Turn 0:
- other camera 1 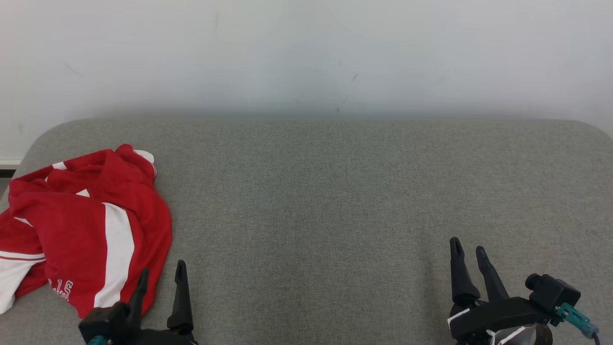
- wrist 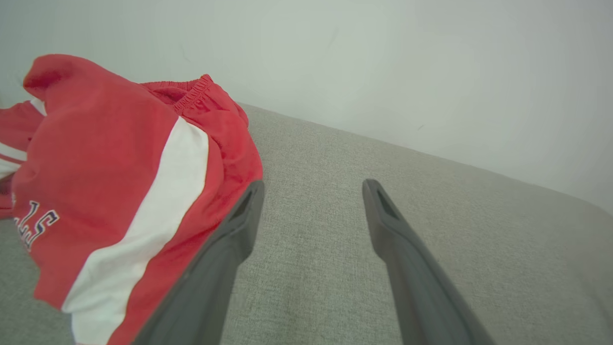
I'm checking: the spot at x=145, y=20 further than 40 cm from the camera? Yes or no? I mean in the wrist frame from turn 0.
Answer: yes
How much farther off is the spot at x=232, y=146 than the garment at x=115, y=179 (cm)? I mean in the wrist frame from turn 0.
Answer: around 7.8 cm
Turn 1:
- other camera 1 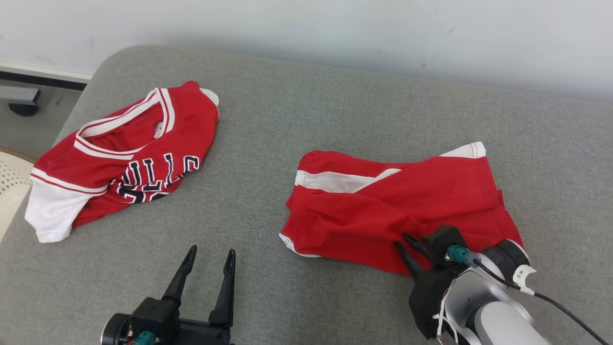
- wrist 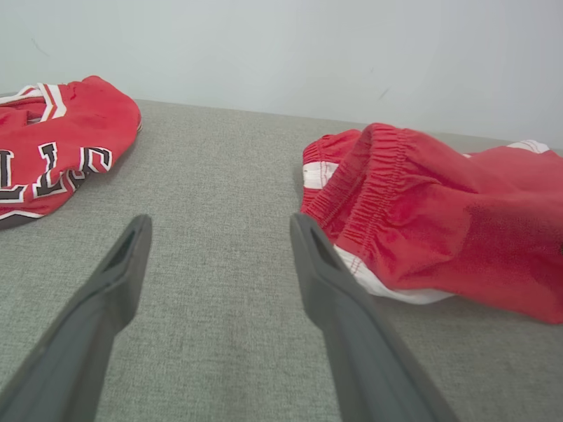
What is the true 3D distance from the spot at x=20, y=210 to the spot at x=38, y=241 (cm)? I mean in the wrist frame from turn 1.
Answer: around 2.6 cm
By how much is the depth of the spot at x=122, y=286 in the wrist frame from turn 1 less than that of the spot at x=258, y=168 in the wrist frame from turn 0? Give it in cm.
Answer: 19.0 cm
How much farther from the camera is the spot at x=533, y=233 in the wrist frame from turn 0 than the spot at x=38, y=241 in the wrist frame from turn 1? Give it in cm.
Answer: 12.0 cm
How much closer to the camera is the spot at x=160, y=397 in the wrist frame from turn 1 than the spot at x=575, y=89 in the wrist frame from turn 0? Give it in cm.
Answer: 36.3 cm
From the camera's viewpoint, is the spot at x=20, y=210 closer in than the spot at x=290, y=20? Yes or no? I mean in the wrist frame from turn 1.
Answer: yes
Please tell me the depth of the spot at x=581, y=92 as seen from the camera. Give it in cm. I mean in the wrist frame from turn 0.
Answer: around 51.4 cm
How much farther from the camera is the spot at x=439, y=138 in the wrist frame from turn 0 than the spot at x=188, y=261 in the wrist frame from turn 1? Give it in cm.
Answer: 40.6 cm
